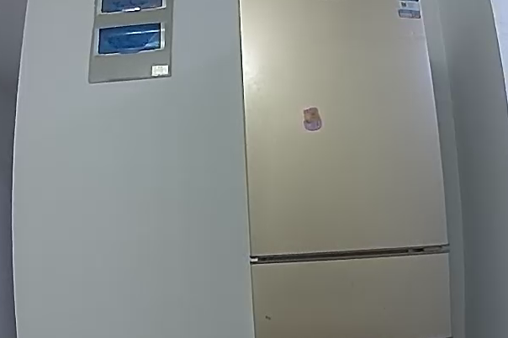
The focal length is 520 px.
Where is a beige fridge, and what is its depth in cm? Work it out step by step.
Location: (347, 225)
Edge pixels: (249, 204), (443, 196)
Apparent size = sqrt((443 - 249)^2 + (204 - 196)^2) = 194 px
Physical size: about 50.8 cm
Distance from the camera = focal length * physical size / apparent size = 520 * 50.8 / 194 = 136.2 cm
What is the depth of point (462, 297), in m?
1.80
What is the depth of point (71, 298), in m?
1.78
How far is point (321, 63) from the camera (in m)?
1.32
